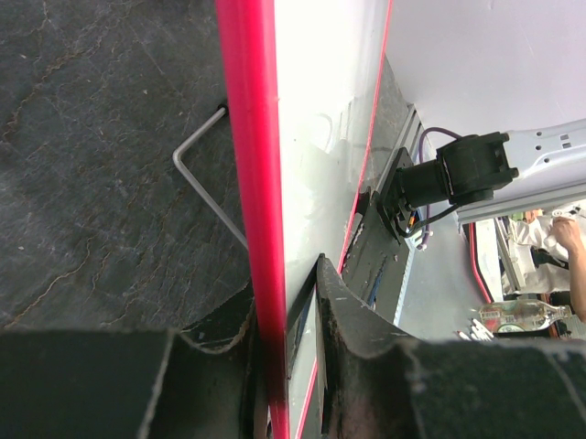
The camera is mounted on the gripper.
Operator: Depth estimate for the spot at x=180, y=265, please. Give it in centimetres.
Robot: 21.3 cm
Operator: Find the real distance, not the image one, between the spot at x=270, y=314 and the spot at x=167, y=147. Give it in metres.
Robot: 0.176 m
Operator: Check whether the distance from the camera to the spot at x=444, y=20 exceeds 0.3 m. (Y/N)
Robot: Y
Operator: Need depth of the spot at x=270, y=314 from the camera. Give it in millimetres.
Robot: 80 mm
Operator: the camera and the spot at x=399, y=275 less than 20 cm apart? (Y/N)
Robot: N
